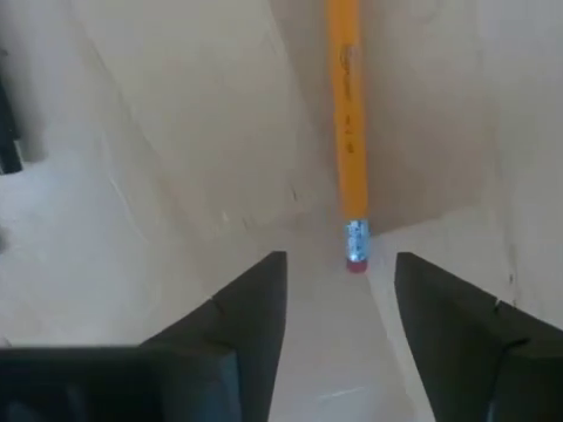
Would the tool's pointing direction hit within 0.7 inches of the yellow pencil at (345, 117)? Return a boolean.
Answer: False
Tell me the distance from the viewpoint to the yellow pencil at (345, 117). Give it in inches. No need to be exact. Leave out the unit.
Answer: 4
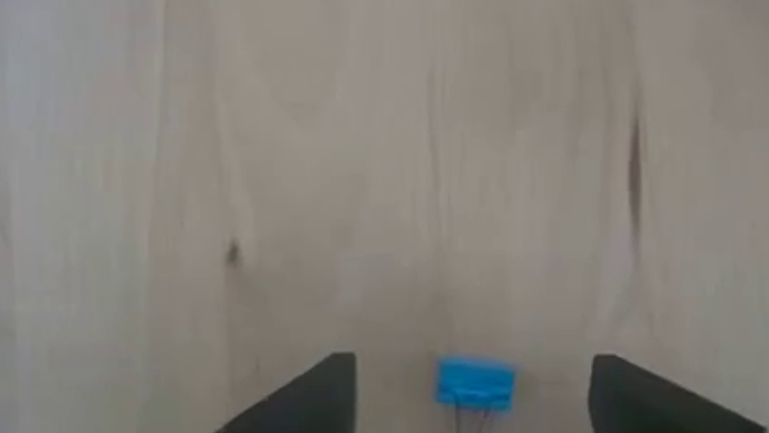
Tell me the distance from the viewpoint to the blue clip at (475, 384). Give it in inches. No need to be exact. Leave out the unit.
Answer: 5
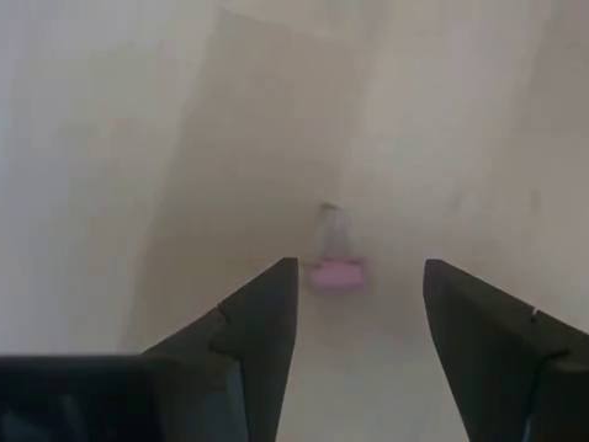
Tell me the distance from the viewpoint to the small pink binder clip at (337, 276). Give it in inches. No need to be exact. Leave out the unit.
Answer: 5
